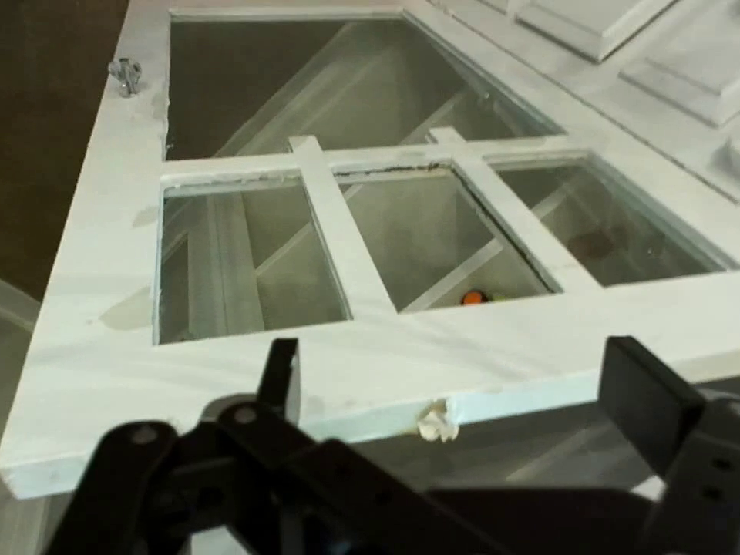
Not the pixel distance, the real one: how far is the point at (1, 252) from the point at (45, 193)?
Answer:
around 17.6 centimetres
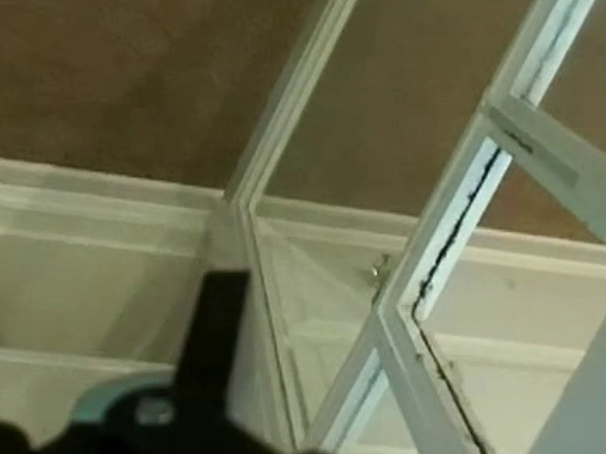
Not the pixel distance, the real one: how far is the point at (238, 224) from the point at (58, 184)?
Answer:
around 22.8 centimetres
